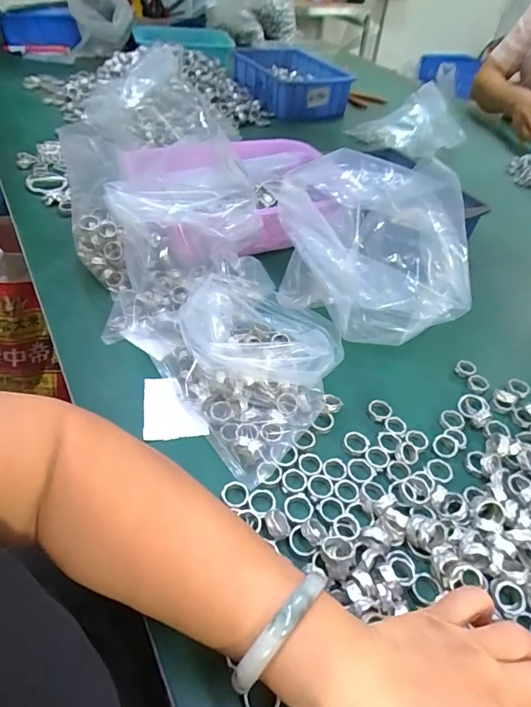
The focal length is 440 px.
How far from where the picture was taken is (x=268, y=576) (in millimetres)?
229

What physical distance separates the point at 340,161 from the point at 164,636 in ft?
1.577

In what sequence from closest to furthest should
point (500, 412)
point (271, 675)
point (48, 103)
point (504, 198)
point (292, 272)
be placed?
point (271, 675) < point (500, 412) < point (292, 272) < point (504, 198) < point (48, 103)

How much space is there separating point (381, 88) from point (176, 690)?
52.07 inches

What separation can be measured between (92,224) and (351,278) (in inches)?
11.81

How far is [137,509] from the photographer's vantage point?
23.3 cm

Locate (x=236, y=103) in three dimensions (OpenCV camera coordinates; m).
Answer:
(-0.064, -0.555, 0.972)

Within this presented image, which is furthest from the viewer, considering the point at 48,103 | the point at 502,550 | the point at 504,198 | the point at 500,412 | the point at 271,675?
the point at 48,103

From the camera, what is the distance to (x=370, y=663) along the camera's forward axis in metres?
0.209

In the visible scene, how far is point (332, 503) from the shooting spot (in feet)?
1.144

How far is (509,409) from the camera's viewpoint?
17.13 inches

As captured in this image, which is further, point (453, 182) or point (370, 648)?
point (453, 182)

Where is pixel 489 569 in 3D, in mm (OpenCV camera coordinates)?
(161, 155, 314)

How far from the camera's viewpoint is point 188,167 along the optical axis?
637 millimetres

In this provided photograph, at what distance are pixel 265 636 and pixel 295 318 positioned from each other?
0.307 meters

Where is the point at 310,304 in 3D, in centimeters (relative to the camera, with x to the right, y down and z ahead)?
(5.5, -5.9, 53.1)

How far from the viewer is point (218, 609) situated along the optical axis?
0.711ft

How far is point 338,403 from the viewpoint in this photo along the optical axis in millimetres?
414

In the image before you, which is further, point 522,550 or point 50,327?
point 50,327

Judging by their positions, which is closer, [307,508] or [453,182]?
[307,508]

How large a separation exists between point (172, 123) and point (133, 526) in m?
0.857

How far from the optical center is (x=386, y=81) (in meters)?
1.154

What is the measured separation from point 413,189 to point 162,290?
287mm
